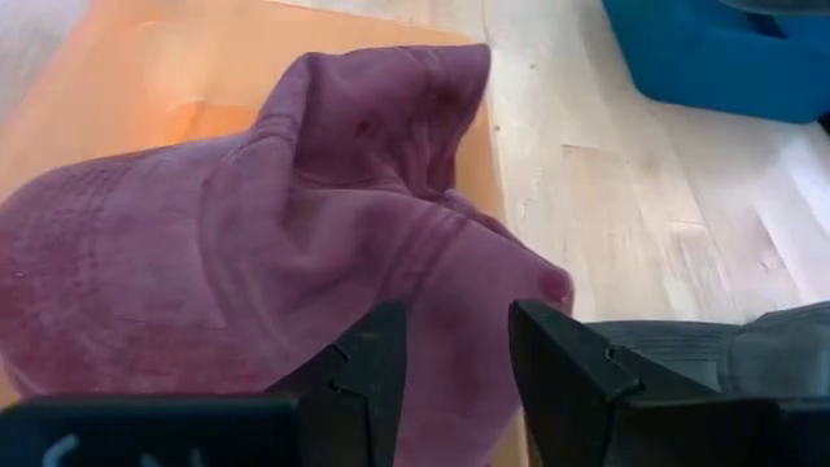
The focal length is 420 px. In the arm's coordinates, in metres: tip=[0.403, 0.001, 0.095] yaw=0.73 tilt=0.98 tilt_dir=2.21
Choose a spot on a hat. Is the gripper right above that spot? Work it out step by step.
Hat: at (200, 254)
Going straight down, the gripper lands at: (452, 321)
Gap right in the picture ≈ -0.079 m
Gap up in the picture ≈ 0.026 m
Picture right, in the arm's axes = (cos(yaw), sin(yaw)) = (cos(0.73), sin(0.73)) = (0.745, 0.667)
Picture up, in the arm's axes = (-sin(yaw), cos(yaw)) = (-0.667, 0.745)
Move = gap right × picture right + gap up × picture up = -0.079 × (0.745, 0.667) + 0.026 × (-0.667, 0.745) = (-0.076, -0.033) m
Target = tip + move = (0.403, 0.001) + (-0.076, -0.033) = (0.327, -0.032) m
Distance to move = √((-0.076)² + (-0.033)²) = 0.083 m
Lined up (within 0.02 m)? 0.083 ≥ 0.02, so no
